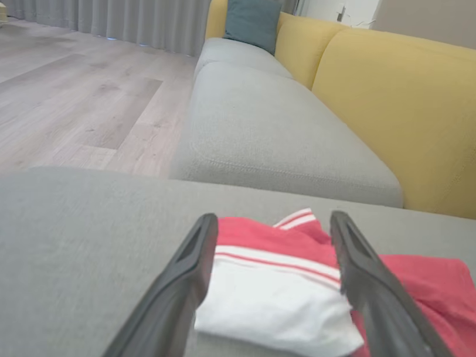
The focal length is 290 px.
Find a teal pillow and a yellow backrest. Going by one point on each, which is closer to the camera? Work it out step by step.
Teal pillow: at (252, 17), depth: about 239.4 cm
Yellow backrest: at (466, 115), depth: about 63.8 cm
Comparison: 63.8 < 239.4
Answer: yellow backrest
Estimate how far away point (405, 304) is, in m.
0.068
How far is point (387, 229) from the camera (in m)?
0.435
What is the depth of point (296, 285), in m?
0.235
